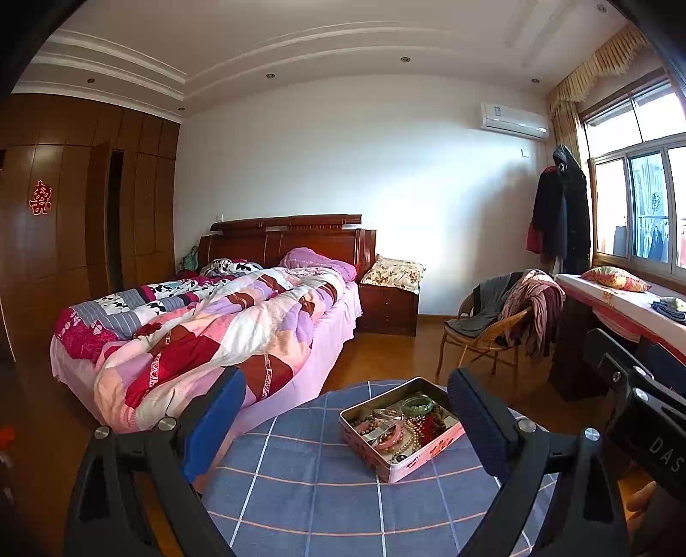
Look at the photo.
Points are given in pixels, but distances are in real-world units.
The distance of the spot at <478, 253> from the spot at <502, 340> is about 1.4 metres.
For the spot at <364, 165> versus the spot at <479, 410>, closer to the camera is the spot at <479, 410>.
Measured point to point, the spot at <479, 410> and the spot at <278, 187> are 2.9 metres apart.
Ranking the spot at <525, 335> and the spot at <290, 208> by depth, the farther comes out as the spot at <290, 208>.
The picture puts the spot at <502, 340> at a depth of 1.2 metres.
